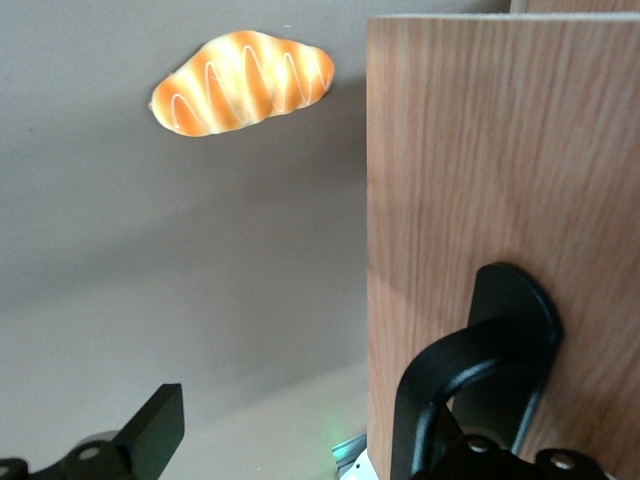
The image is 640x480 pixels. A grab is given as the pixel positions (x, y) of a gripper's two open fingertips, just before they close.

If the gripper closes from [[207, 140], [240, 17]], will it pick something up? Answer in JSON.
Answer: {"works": true}

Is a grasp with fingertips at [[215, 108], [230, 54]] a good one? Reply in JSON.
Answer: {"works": false, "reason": "too_narrow"}

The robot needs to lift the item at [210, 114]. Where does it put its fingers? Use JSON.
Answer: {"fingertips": [[224, 15], [259, 131]]}

